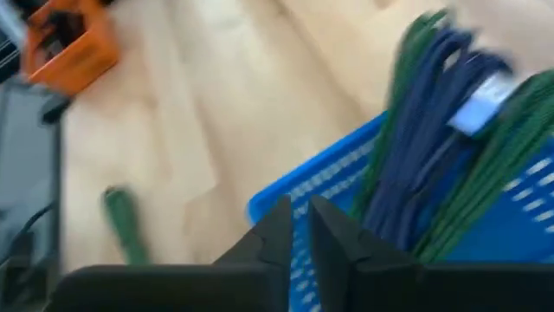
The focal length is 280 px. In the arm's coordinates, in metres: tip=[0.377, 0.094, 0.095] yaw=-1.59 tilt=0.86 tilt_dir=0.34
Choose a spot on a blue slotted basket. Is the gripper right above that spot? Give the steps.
Blue slotted basket: at (511, 237)
Going straight down, the gripper lands at: (346, 242)
Gap right in the image ≈ 0.096 m
Gap up in the image ≈ -0.001 m
Image right, in the arm's axes = (cos(yaw), sin(yaw)) = (cos(-1.59), sin(-1.59)) = (-0.019, -1.000)
Image up, in the arm's axes = (-sin(yaw), cos(yaw)) = (1.000, -0.019)
Move = gap right * image right + gap up * image up = 0.096 * (-0.019, -1.000) + (-0.001) * (1.000, -0.019) = (-0.003, -0.096) m
Goal = tip + move = (0.377, 0.094) + (-0.003, -0.096) = (0.374, -0.002) m
Distance to move = sqrt((-0.003)^2 + (-0.096)^2) = 0.096 m
Lined up (within 0.02 m)? 0.096 >= 0.02, so no
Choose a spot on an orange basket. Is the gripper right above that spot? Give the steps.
Orange basket: at (67, 72)
Going straight down, the gripper lands at: (346, 242)
Gap right in the image ≈ -0.328 m
Gap up in the image ≈ 0.224 m
Image right, in the arm's axes = (cos(yaw), sin(yaw)) = (cos(-1.59), sin(-1.59)) = (-0.019, -1.000)
Image up, in the arm's axes = (-sin(yaw), cos(yaw)) = (1.000, -0.019)
Move = gap right * image right + gap up * image up = -0.328 * (-0.019, -1.000) + 0.224 * (1.000, -0.019) = (0.230, 0.324) m
Goal = tip + move = (0.377, 0.094) + (0.230, 0.324) = (0.607, 0.418) m
Distance to move = sqrt(0.230^2 + 0.324^2) = 0.397 m
Lined up (within 0.02 m)? 0.397 >= 0.02, so no
